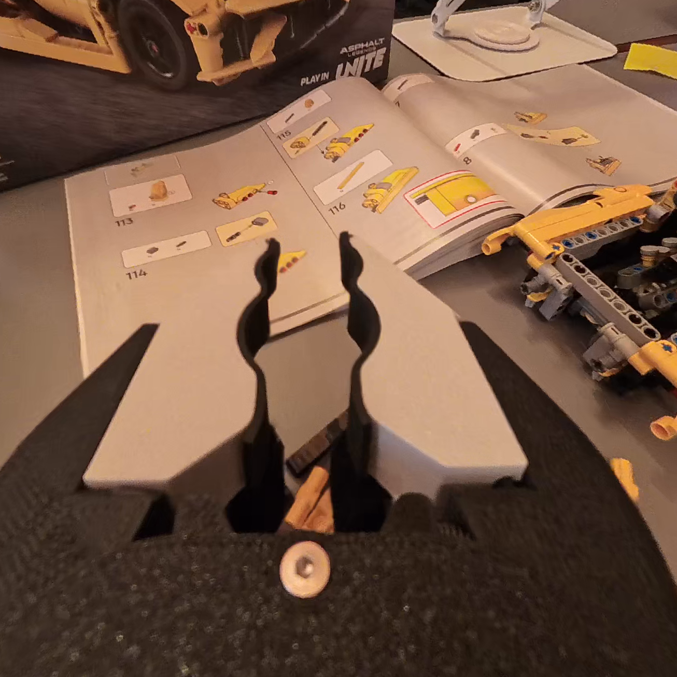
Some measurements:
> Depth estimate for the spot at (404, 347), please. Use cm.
9.0 centimetres.
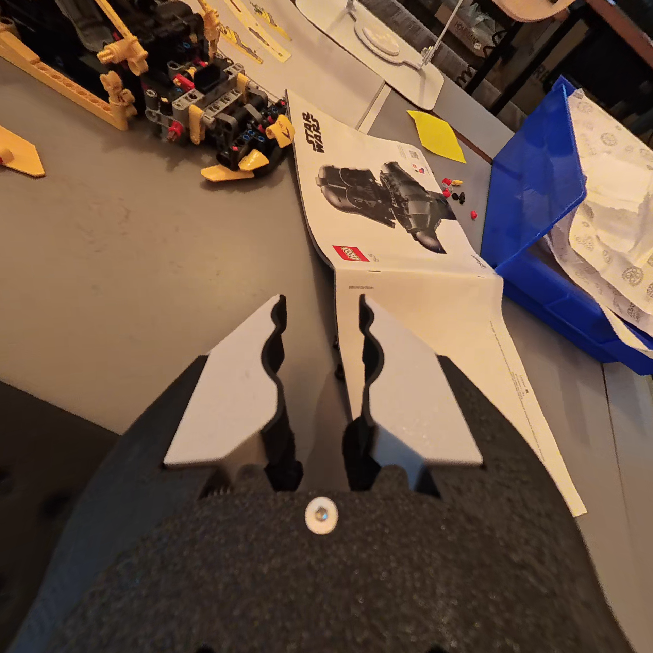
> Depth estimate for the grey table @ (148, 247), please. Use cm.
16.3 centimetres.
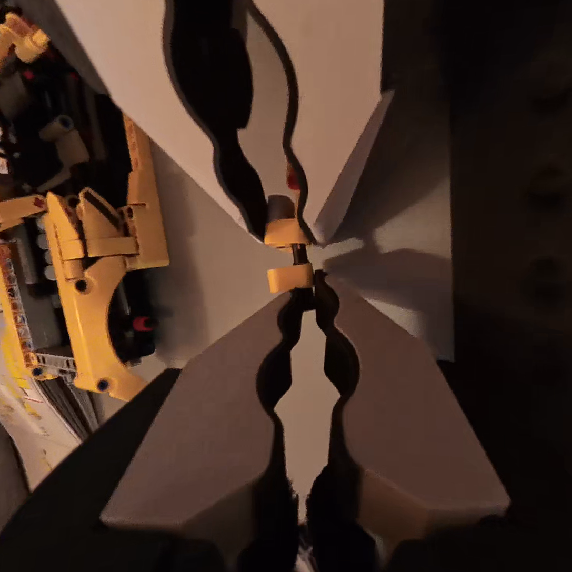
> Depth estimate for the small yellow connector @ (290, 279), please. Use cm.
14.0 centimetres.
